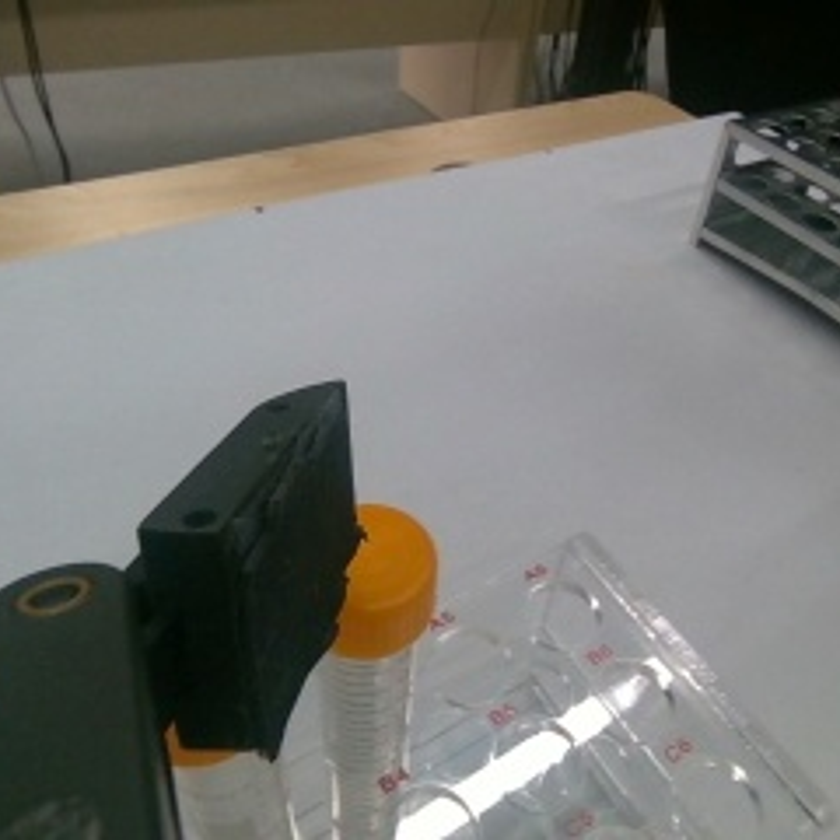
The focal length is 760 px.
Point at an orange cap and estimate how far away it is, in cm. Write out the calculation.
Pixel: (390, 568)
Endpoints: (378, 655), (404, 511)
Apparent size = √((404 − 378)² + (655 − 511)²) = 146 px
Physical size ≈ 2.1 cm
Depth = focal length × physical size ÷ apparent size = 760 × 2.1 ÷ 146 = 10.9 cm
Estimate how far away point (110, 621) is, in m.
0.060
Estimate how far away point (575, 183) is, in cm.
47.7
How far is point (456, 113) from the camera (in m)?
2.041
